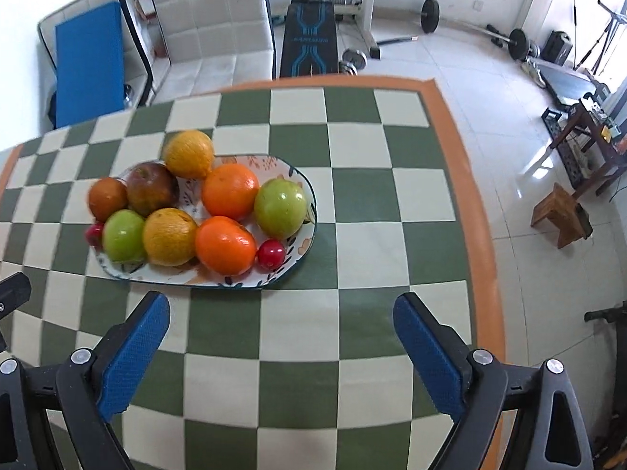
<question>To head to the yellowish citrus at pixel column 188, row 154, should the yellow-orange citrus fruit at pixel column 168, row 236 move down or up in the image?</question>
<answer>up</answer>
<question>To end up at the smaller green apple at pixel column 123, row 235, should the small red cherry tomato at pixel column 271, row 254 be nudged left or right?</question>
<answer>left</answer>
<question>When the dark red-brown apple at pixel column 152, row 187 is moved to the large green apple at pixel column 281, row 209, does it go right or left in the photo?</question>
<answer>right</answer>
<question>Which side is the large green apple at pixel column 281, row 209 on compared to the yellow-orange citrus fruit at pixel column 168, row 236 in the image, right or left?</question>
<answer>right</answer>
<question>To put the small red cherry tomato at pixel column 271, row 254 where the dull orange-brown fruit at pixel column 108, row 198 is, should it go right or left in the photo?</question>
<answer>left</answer>
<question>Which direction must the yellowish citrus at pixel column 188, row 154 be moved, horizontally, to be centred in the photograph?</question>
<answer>right</answer>
